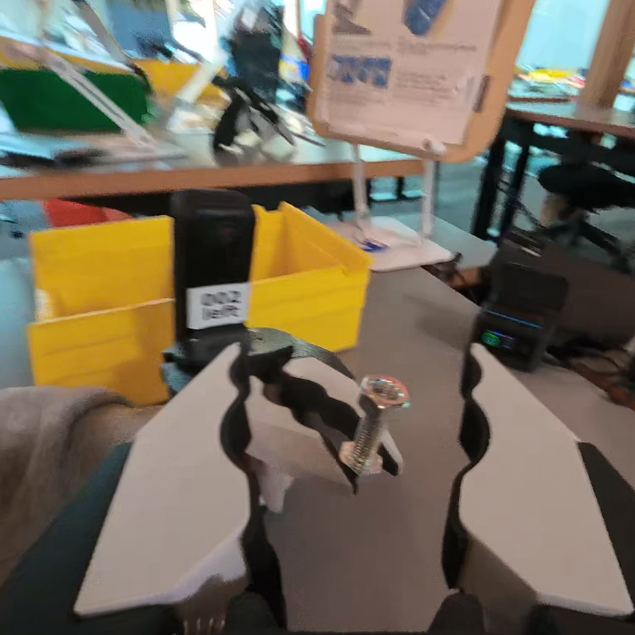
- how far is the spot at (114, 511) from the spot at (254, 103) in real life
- 34.9 inches
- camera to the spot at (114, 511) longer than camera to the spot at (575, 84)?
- no
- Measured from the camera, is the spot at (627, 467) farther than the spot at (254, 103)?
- no
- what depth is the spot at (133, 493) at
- 3.1 inches
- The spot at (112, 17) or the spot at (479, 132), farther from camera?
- the spot at (112, 17)
